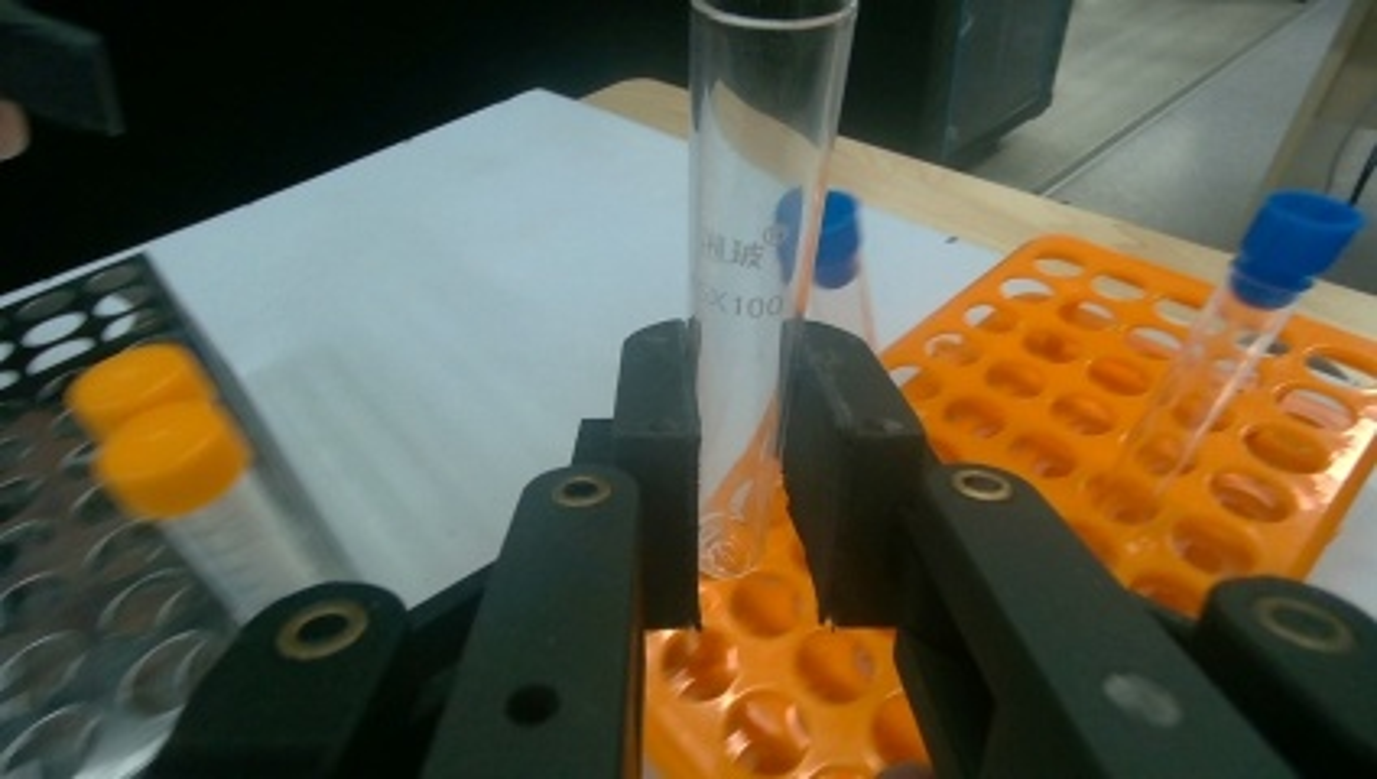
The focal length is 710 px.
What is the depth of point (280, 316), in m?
0.384
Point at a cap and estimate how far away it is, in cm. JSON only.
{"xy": [173, 456], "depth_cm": 12.4}
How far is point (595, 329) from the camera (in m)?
0.348
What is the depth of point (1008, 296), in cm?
27.0
